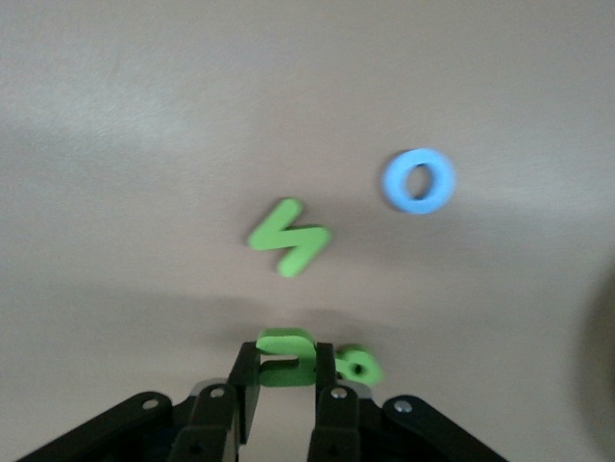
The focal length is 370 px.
real distance point (361, 264) to point (124, 276) - 12 centimetres
green letter visible - YES
true distance point (202, 165) to point (265, 393) - 13 centimetres
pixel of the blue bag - No blue bag in view
